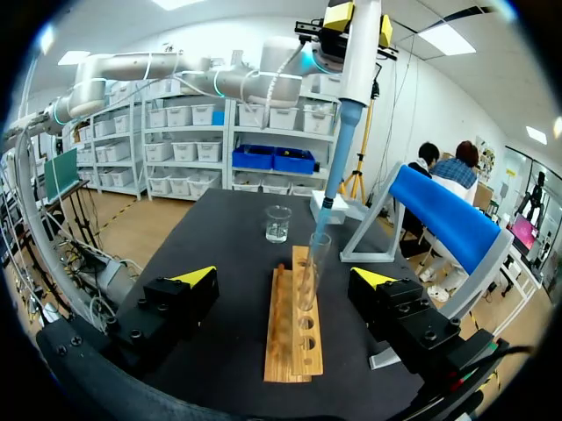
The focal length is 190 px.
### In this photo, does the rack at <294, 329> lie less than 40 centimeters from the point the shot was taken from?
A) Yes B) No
A

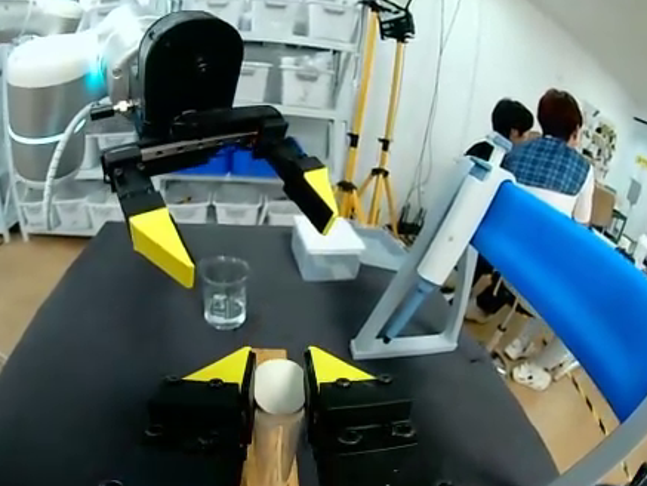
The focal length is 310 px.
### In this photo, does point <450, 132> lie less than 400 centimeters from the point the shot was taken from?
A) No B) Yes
B

